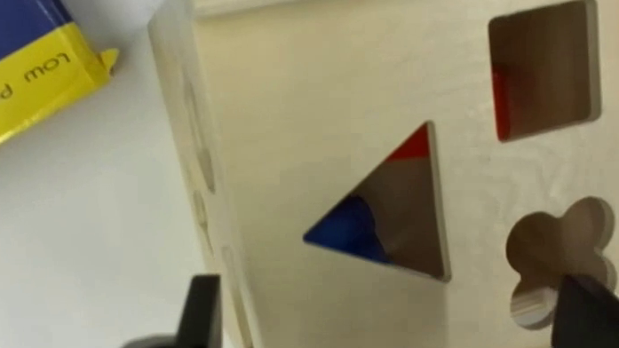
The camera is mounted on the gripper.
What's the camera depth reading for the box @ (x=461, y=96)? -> About 18.6 centimeters.
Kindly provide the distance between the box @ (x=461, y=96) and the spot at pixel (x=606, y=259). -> About 7.6 centimeters.
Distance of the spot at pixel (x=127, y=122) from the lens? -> About 29.4 centimeters.
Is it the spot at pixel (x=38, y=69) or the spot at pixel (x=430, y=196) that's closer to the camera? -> The spot at pixel (x=430, y=196).
